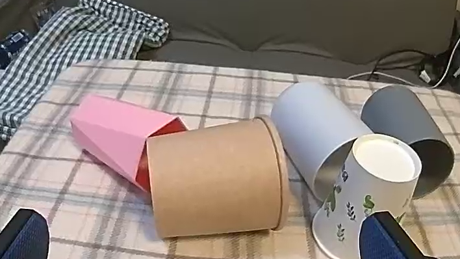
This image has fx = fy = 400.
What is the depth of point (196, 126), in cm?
40.3
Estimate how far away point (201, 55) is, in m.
0.987
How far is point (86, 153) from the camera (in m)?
0.355
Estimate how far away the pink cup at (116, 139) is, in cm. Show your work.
Physical span ~ 5.5 cm
Edge pixels: (102, 163), (138, 105)
Span in the image = sqrt((138 - 102)**2 + (163 - 105)**2) = 68 px
Distance from the camera = focal length * physical span / span in the image = 400 * 5.5 / 68 = 32.4 cm
